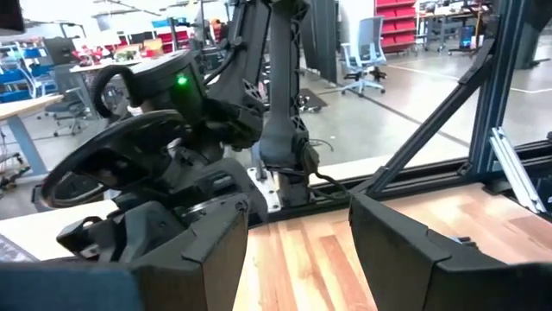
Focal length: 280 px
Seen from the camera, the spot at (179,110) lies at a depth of 26.4 cm.
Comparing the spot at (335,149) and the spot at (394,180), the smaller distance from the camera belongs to the spot at (394,180).
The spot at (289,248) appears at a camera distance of 44.0 cm.
